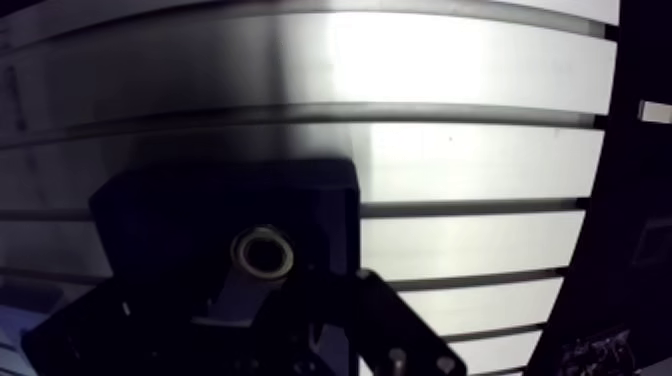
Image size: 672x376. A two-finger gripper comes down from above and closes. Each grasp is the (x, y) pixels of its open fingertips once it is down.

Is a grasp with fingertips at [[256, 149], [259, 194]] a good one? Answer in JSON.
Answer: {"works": true}

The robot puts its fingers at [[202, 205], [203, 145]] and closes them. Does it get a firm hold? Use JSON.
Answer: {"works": true}

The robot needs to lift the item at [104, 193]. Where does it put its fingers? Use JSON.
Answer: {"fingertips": [[211, 150], [221, 199]]}

